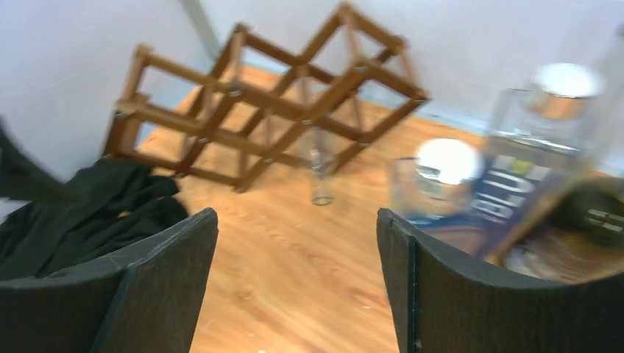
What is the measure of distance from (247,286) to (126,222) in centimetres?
23.7

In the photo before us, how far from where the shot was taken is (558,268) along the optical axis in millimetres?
316

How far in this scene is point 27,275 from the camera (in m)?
0.50

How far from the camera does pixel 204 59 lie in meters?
0.82

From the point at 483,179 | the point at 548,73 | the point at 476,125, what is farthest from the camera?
the point at 476,125

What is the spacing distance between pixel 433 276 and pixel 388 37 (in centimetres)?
44.7

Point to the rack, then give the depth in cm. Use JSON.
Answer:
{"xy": [274, 110], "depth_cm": 40.9}

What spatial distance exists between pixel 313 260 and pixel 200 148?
239 mm

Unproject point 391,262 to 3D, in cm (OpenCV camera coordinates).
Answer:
(3.2, 3.4, 12.1)

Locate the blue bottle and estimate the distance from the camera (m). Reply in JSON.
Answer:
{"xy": [508, 195], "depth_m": 0.277}

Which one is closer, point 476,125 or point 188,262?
point 188,262

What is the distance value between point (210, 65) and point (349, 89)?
1.893 feet

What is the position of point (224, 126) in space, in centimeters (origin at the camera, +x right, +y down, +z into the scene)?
(-18.1, -10.3, 67.4)

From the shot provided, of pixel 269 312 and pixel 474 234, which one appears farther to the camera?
pixel 269 312

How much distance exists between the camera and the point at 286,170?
58.8 centimetres

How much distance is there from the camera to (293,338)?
0.43m

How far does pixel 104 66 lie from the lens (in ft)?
2.04

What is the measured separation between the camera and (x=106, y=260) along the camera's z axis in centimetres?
8.6

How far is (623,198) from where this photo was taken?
0.810ft
